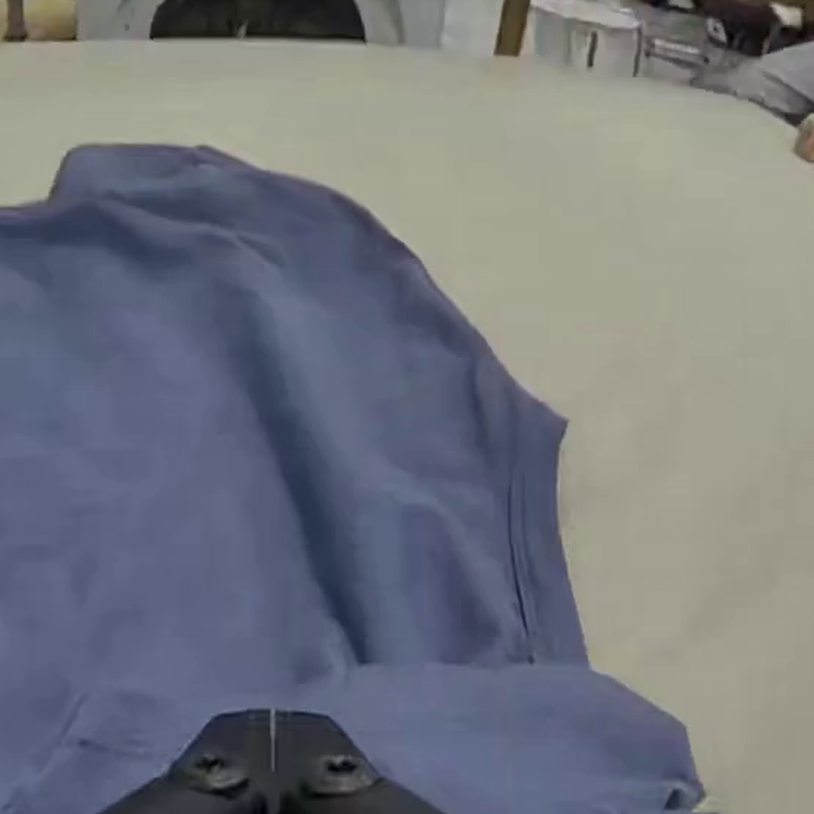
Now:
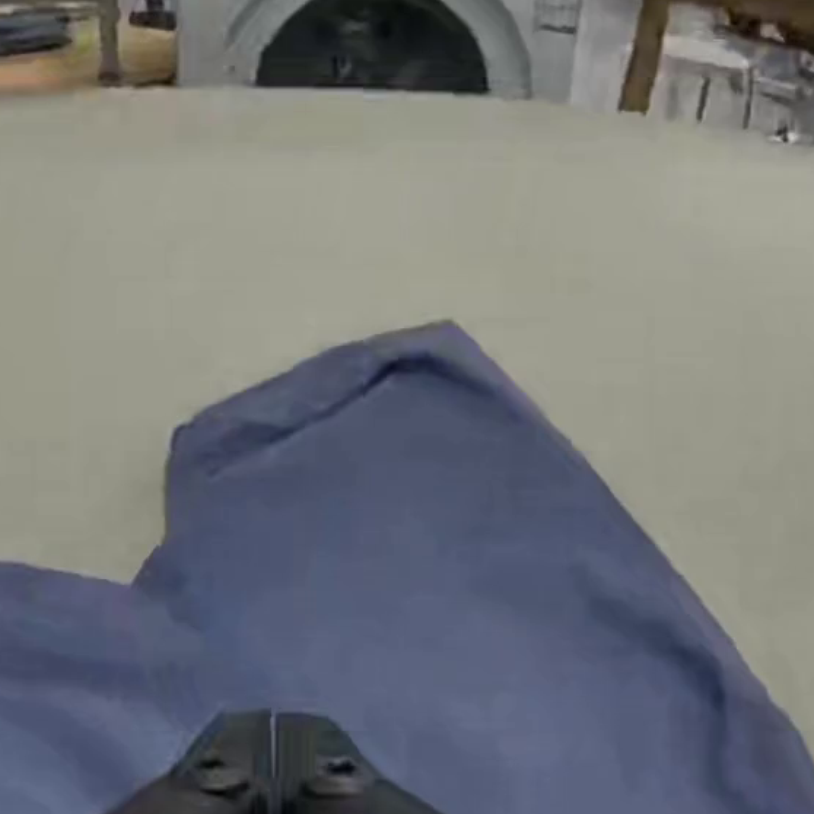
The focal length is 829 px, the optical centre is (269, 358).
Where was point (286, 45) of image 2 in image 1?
[180, 7]
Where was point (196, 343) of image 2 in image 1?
hidden
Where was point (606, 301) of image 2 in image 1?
[412, 190]
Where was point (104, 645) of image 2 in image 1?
out of view
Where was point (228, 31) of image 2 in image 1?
out of view
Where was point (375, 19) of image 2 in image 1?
out of view
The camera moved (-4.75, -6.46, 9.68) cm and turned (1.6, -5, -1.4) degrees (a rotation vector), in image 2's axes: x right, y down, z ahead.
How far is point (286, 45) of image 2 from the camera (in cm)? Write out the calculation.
In image 1: (180, 7)
Lens distortion: too large to triangulate
Estimated depth: about 114.8 cm
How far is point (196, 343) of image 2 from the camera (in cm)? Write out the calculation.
In image 1: hidden, so can't triangulate
Estimated depth: about 40.8 cm
